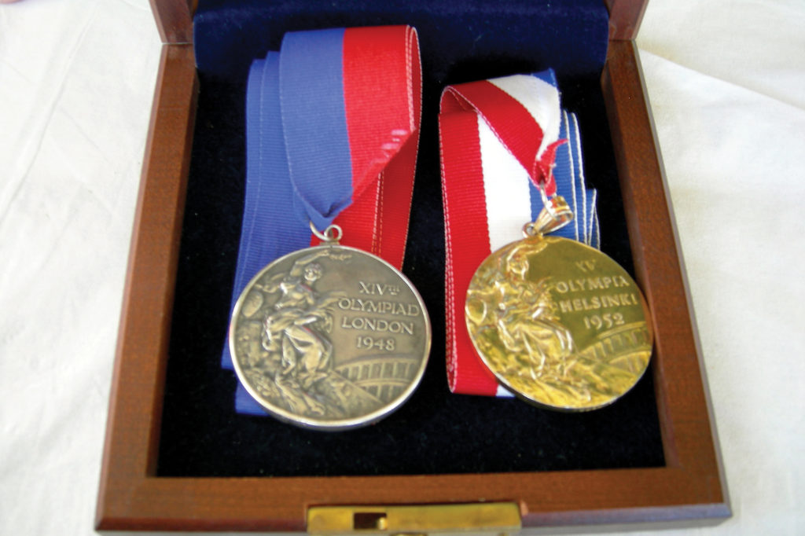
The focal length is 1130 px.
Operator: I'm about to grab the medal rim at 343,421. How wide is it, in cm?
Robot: About 5.1 cm across.
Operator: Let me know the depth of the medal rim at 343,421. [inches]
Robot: The camera is 11.3 in from the medal rim at 343,421.
